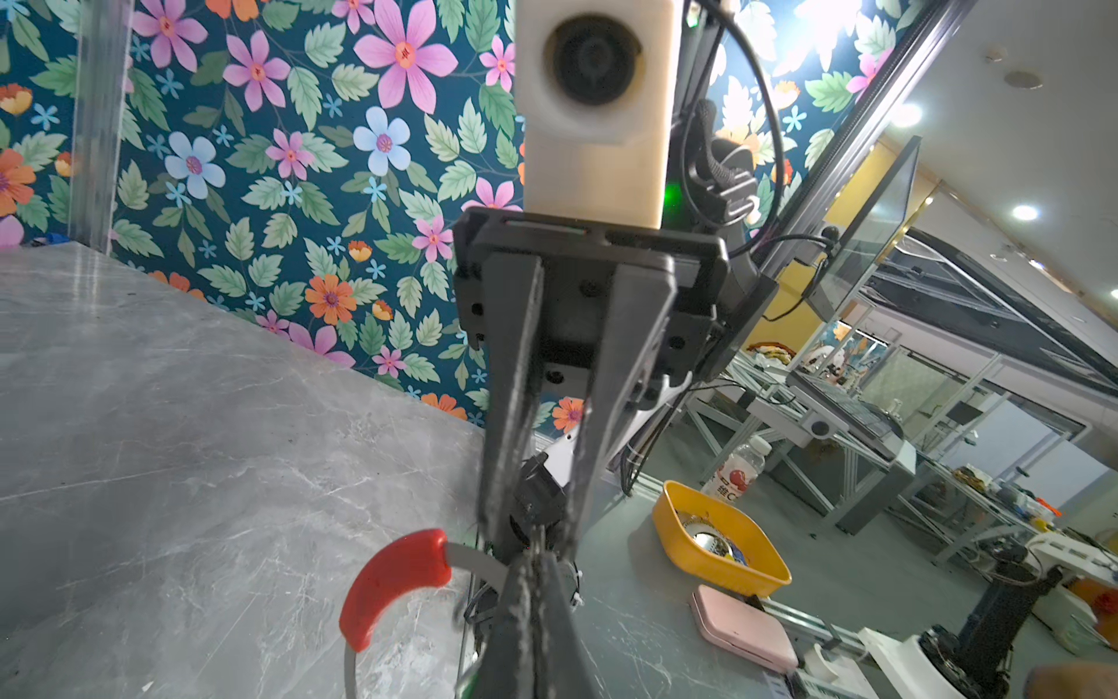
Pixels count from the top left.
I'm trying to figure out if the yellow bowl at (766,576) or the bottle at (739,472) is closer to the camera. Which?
yellow bowl
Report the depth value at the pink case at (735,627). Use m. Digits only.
0.578
